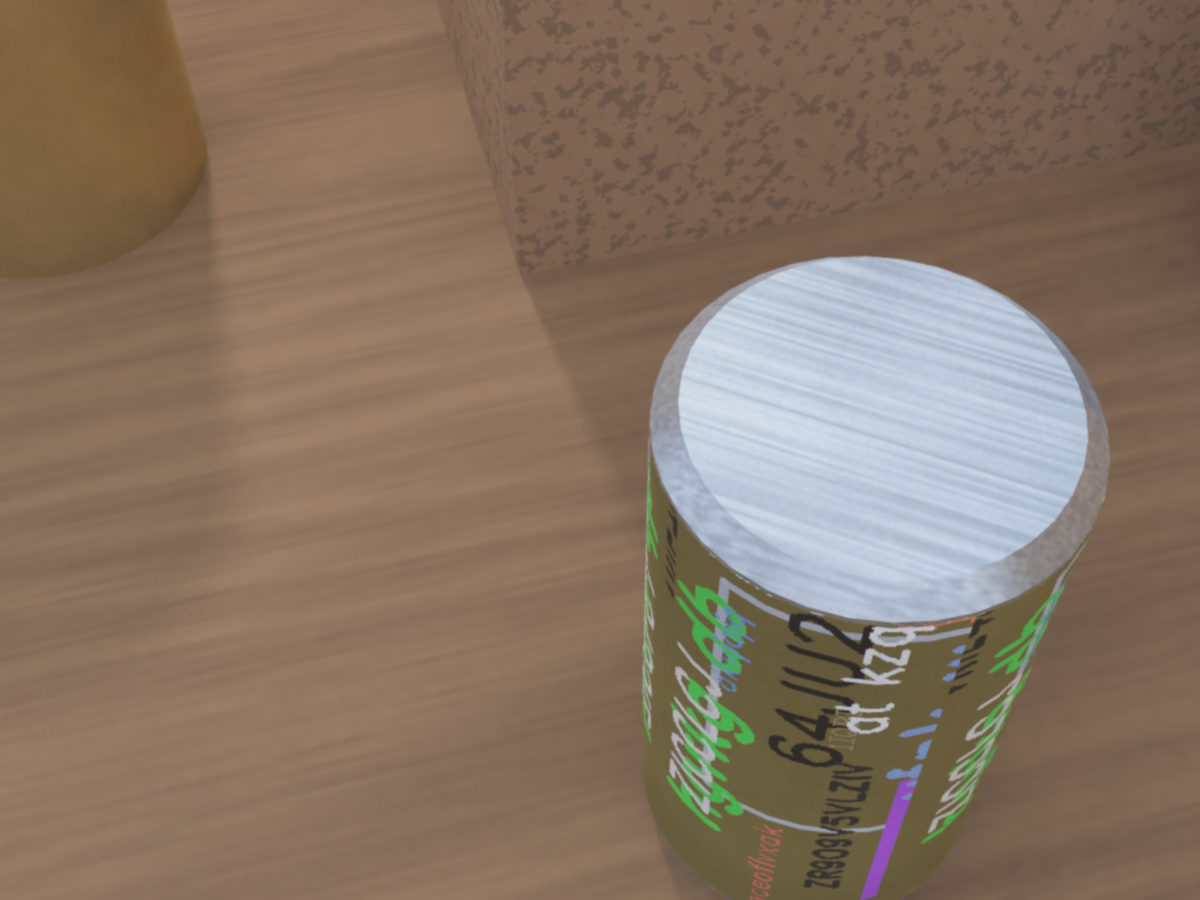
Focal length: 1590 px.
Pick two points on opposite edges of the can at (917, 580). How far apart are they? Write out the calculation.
Physical size ≈ 6.5 cm
Edges: (645, 574), (1067, 584)
Apparent size = √((1067 − 645)² + (584 − 574)²) = 422 px
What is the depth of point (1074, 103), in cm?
40.8
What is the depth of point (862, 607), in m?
0.211
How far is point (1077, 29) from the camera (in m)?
0.387
